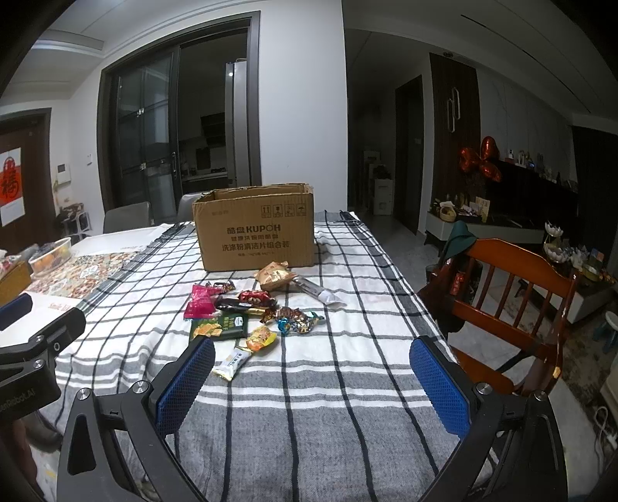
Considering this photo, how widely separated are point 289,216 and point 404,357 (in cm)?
30.4

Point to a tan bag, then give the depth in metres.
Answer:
(275,274), 0.389 metres

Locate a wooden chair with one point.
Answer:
(521,258)

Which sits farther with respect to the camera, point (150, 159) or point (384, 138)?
point (384, 138)

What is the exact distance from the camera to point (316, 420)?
192 mm

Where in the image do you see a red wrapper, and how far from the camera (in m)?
(253,296), 0.362 m

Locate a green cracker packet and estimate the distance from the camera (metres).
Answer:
[220, 327], 0.299 metres

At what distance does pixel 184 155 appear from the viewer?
3.370 m

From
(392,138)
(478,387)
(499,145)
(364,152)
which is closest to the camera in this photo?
(478,387)

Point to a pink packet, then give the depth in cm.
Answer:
[200, 301], 33.4 cm

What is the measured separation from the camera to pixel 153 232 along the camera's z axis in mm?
802

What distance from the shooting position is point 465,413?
5.3 cm

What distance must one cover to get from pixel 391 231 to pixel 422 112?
1613 mm

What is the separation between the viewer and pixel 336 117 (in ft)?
4.445

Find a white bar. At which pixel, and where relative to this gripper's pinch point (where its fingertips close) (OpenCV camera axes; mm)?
[233, 363], offset (-92, 75, 117)

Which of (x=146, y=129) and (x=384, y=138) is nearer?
(x=146, y=129)

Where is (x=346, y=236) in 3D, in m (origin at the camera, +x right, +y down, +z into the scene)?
(0.092, -0.081, 0.647)

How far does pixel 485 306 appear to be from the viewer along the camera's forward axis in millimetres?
1429

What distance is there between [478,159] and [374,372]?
2799 millimetres

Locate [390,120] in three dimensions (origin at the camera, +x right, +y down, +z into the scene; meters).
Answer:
(1.216, -2.264, 3.068)

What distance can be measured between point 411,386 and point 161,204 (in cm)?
210.8

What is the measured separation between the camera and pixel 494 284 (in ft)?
5.512

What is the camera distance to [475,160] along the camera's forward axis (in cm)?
197.3
